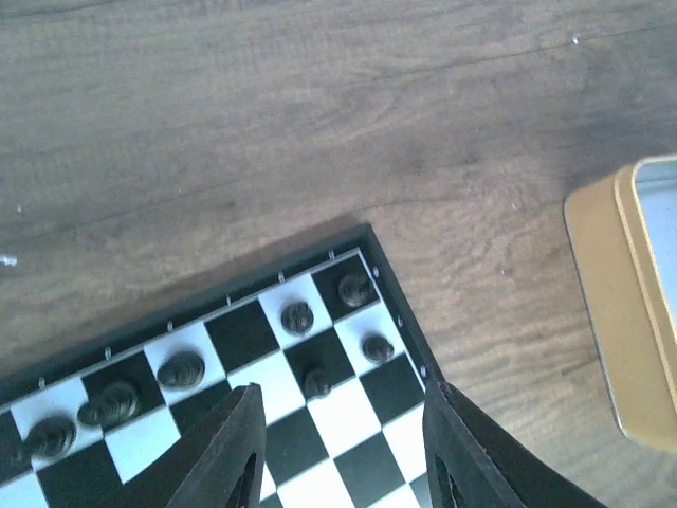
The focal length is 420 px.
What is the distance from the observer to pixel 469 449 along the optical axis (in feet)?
0.209

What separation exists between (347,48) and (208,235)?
163 mm

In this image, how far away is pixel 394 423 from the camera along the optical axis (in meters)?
0.230

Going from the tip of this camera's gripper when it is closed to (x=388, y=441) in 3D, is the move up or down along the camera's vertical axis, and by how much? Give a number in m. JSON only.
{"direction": "down", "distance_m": 0.067}

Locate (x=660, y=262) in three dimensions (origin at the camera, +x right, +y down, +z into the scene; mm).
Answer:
(237, 4, 306)

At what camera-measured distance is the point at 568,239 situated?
0.969 feet

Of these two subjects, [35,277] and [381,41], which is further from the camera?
[381,41]

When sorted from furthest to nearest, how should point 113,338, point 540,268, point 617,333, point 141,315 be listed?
point 540,268
point 617,333
point 141,315
point 113,338

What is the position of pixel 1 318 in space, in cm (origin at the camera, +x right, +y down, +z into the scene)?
(-17.9, 3.2, 21.5)

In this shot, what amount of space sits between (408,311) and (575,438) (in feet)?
0.476

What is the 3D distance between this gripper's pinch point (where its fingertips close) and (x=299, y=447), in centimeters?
14.1

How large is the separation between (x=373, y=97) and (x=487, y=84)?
3.58 inches

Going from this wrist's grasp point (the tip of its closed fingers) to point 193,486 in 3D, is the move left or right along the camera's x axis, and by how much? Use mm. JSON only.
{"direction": "left", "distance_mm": 20}

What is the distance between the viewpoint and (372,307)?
0.788ft

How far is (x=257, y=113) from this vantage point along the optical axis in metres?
0.266

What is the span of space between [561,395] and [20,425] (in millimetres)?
307

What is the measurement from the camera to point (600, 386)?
10.99 inches

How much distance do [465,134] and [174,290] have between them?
0.221 metres

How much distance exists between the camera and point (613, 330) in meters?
0.264

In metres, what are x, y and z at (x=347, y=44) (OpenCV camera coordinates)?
(0.003, -0.149, 0.289)

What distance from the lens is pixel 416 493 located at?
22.6 centimetres

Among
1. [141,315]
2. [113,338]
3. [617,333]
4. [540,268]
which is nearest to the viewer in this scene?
[113,338]

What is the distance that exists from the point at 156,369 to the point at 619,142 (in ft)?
1.193

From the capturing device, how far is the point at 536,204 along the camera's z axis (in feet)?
0.971

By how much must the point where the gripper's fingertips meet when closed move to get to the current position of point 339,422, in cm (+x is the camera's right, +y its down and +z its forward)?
(-0.3, 5.5, 12.9)

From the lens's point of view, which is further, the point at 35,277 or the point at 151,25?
the point at 151,25

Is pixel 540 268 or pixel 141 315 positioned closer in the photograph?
pixel 141 315
